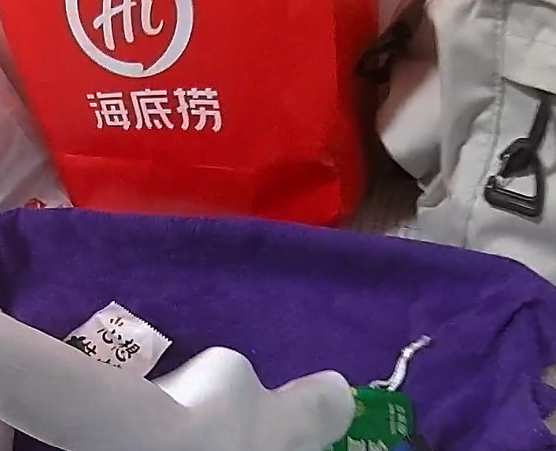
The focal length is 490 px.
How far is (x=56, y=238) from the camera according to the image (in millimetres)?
302

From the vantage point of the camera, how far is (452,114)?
0.25 metres

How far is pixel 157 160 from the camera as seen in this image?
1.014 ft

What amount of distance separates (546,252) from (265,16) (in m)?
0.19

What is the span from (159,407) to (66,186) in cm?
30.2

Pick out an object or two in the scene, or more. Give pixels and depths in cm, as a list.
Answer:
- red paper bag (180, 33): 24.6 cm
- white glove (211, 449): 12.0 cm

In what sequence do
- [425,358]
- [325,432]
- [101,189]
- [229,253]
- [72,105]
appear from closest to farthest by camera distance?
1. [325,432]
2. [425,358]
3. [229,253]
4. [72,105]
5. [101,189]

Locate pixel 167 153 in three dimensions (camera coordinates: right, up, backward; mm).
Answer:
(-70, 47, -302)

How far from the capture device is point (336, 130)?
264mm

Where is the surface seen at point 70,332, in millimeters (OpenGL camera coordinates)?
(-123, -60, -262)

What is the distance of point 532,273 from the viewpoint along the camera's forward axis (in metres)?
0.23

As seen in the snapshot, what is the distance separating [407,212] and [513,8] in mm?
168

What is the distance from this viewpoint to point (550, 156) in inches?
8.49

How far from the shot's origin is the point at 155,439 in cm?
10.5

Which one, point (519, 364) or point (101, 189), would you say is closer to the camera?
point (519, 364)

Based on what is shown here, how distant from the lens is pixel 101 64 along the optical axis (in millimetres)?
275

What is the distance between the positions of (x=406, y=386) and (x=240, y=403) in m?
0.11

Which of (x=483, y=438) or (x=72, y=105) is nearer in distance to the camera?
(x=483, y=438)
